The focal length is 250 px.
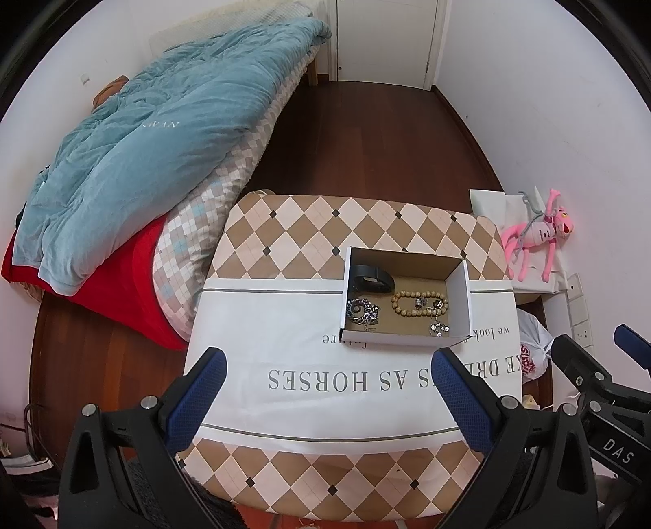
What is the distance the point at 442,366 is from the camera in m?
0.098

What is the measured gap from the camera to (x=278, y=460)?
28.0 cm

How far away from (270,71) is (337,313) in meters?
0.811

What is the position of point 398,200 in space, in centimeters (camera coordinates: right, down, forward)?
(32.5, -34.1, 106.2)

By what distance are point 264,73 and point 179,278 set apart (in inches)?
26.26

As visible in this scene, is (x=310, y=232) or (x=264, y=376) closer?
(x=264, y=376)

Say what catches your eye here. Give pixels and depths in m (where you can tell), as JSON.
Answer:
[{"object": "black band", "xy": [372, 278]}, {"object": "coiled silver chain", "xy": [362, 311]}, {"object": "table", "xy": [284, 227], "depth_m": 0.451}, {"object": "teal quilt", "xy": [154, 142], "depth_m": 0.355}, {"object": "wooden bead bracelet", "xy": [419, 305]}]

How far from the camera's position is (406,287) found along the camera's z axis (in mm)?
391

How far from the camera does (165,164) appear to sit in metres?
0.370

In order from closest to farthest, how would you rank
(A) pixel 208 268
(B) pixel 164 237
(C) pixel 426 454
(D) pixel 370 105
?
(C) pixel 426 454, (B) pixel 164 237, (A) pixel 208 268, (D) pixel 370 105

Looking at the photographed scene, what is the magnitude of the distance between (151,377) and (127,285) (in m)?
0.565

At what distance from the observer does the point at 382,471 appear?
26.9cm

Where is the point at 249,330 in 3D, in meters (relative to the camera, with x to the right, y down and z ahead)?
(-0.119, 0.084, 0.368)

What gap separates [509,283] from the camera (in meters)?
0.390

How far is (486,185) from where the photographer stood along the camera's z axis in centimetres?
112.6

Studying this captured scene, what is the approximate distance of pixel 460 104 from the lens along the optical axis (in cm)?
128.5

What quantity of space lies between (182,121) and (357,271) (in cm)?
47.9

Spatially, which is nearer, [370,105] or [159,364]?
[159,364]
